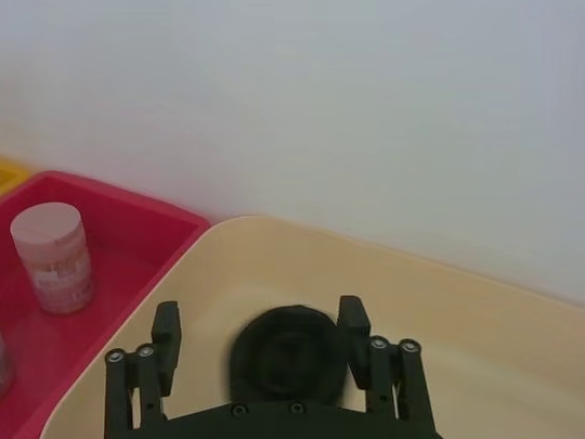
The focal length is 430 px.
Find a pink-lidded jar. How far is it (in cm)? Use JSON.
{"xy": [47, 232], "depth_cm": 30.6}
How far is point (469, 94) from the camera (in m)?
0.235
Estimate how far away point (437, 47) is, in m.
0.228
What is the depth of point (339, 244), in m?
0.326
